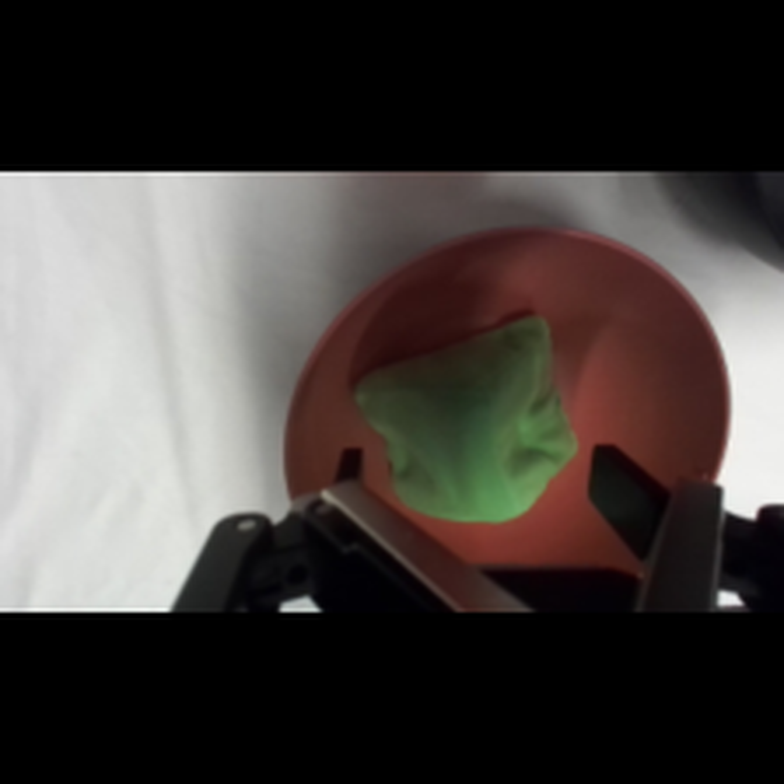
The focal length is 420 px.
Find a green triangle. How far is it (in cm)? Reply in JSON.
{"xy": [470, 439], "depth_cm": 18.0}
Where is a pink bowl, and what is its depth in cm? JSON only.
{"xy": [656, 334], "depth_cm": 17.0}
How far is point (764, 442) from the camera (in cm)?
24.4
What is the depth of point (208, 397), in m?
0.211
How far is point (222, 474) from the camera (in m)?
0.226
